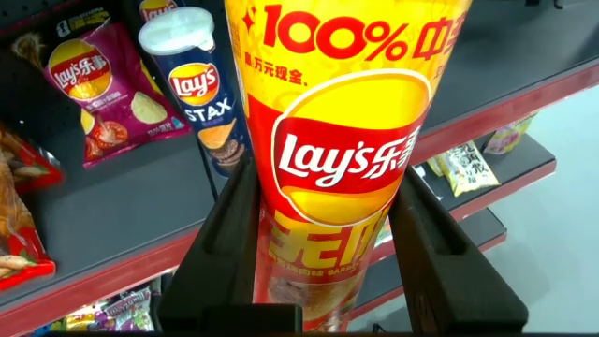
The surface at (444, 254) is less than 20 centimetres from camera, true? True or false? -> True.
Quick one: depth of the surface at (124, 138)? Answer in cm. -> 43.4 centimetres.
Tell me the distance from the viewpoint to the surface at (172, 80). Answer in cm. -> 28.6 centimetres.
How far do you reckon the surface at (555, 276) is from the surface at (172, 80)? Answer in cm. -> 138.3 centimetres.
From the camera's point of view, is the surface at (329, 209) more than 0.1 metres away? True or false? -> False.
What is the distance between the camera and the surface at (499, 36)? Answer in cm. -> 53.8 centimetres.
